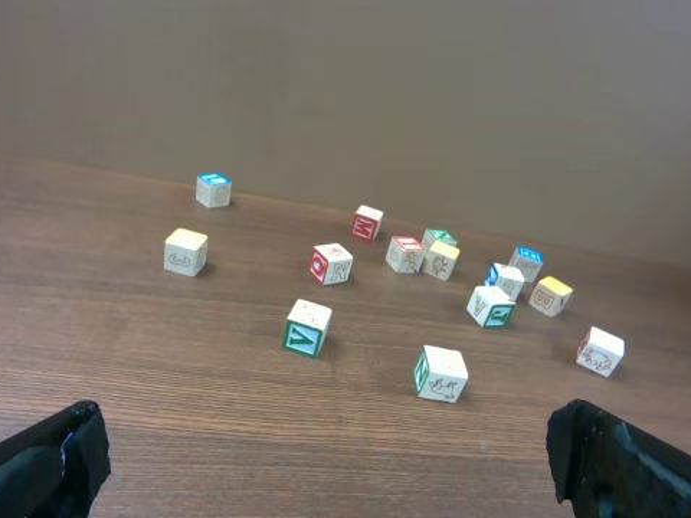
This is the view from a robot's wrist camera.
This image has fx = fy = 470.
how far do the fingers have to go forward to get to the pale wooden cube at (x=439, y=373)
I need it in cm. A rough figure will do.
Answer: about 20 centimeters
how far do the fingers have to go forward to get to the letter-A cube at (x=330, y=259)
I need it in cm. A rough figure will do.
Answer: about 33 centimeters
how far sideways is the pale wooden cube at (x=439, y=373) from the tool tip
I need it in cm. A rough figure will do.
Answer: 8 centimeters right
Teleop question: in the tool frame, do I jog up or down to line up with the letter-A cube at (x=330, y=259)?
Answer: down
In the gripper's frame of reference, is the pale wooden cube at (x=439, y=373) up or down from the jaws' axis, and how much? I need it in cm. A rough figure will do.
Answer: 15 centimeters down
